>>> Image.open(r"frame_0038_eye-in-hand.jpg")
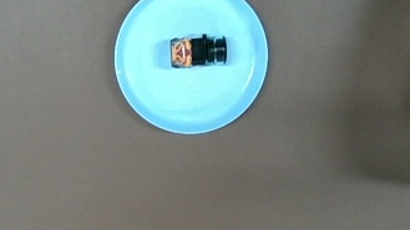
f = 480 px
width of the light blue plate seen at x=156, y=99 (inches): 7.3
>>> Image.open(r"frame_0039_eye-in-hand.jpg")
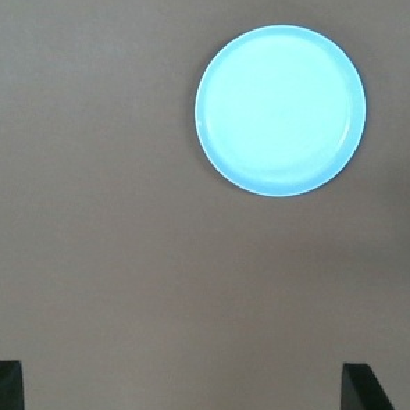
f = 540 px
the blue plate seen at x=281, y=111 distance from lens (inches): 23.7
